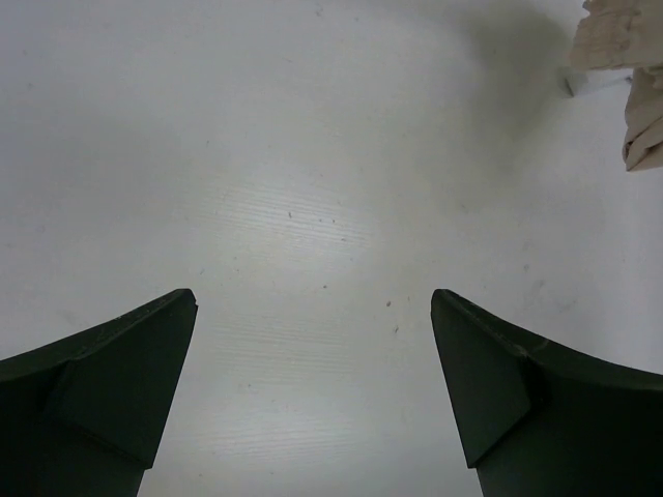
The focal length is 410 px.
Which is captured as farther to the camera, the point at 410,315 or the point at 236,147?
the point at 410,315

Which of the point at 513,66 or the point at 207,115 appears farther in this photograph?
the point at 513,66

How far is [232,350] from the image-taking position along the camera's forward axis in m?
0.334

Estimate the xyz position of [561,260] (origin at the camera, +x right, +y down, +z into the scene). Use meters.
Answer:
(0.292, 0.008, 0.516)

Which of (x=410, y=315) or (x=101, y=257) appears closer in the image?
(x=101, y=257)

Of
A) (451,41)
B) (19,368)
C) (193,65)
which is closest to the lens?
(19,368)

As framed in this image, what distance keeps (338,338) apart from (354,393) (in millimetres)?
55

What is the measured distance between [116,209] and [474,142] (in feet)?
1.251

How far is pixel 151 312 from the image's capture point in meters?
0.115

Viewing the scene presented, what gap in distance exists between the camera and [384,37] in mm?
431

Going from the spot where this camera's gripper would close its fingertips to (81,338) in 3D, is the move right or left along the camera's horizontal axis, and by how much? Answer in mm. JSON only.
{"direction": "left", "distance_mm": 54}

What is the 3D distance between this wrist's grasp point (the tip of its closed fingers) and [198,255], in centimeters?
21.0

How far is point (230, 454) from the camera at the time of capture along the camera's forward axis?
1.067ft

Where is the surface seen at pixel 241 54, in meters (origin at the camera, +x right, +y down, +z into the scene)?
(-0.083, -0.180, 0.362)

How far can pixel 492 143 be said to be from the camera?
0.483 m

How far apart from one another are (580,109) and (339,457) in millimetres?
555

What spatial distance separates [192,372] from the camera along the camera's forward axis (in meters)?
0.319

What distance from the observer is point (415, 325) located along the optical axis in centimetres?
41.1

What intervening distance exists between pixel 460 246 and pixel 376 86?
0.193 m

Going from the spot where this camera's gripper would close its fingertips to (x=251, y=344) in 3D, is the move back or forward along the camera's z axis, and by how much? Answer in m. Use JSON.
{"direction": "forward", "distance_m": 0.192}

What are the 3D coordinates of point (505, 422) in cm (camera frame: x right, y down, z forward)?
(3.8, 3.8, 8.9)

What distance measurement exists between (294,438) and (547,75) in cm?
54.9

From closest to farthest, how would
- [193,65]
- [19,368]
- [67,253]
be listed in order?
[19,368]
[67,253]
[193,65]

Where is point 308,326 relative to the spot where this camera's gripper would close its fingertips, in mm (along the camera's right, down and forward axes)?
(-18, 49, 214)

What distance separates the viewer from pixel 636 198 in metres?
0.601

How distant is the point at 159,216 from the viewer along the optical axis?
320 millimetres

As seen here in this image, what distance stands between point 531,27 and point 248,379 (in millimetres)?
566
